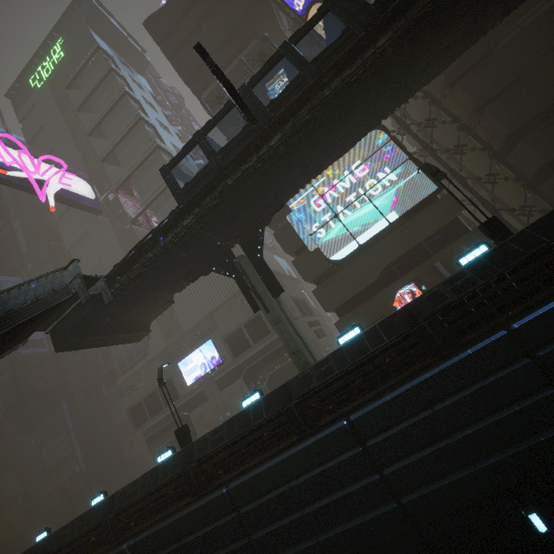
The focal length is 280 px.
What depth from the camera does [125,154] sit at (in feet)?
129

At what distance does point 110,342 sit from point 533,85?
1301 inches

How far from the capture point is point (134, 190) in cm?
3778

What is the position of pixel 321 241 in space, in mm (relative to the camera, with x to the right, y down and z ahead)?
(3510, -2829, 21812)

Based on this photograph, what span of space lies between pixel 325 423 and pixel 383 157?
18.8m

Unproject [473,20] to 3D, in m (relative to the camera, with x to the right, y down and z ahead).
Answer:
(9.30, -12.18, 13.14)

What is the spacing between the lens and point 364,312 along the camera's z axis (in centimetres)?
2030

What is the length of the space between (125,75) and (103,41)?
29.6ft

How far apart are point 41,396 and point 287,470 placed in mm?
40806

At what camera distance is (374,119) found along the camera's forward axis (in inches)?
606

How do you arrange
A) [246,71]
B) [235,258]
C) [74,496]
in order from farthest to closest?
[74,496]
[246,71]
[235,258]

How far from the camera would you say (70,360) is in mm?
38719

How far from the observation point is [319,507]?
9.95 meters

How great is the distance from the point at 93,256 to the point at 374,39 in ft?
134

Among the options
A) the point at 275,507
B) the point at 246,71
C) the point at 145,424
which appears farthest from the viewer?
the point at 145,424

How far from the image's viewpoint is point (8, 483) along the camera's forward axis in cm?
3906

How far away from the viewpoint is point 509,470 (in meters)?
8.14

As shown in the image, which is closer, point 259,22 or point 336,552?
point 336,552

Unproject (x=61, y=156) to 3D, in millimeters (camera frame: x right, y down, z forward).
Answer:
(-34379, -19222, 44094)

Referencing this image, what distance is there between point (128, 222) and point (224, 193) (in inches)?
1119

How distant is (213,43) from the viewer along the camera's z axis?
28.7 m

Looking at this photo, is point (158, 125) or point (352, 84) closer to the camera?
point (352, 84)

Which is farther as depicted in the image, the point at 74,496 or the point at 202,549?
the point at 74,496
